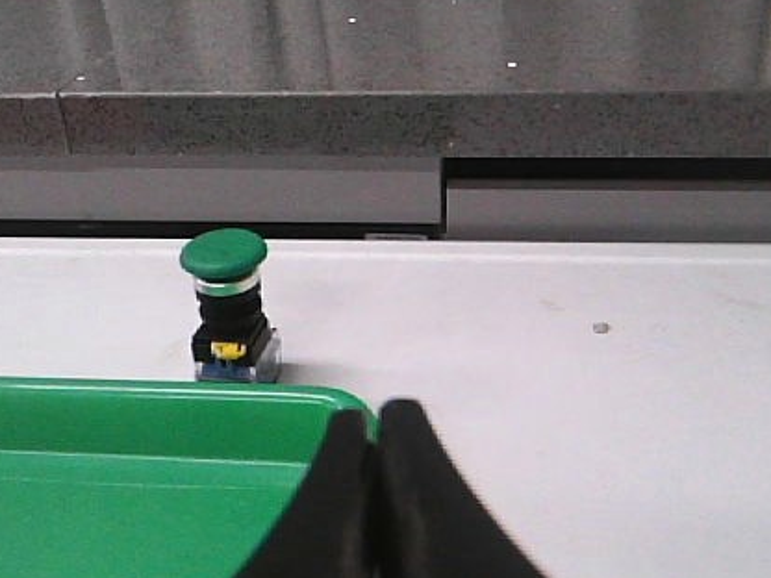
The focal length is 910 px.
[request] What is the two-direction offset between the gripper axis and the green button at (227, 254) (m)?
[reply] left 0.066 / down 0.080
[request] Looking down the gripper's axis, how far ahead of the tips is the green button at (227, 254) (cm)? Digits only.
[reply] 26.7
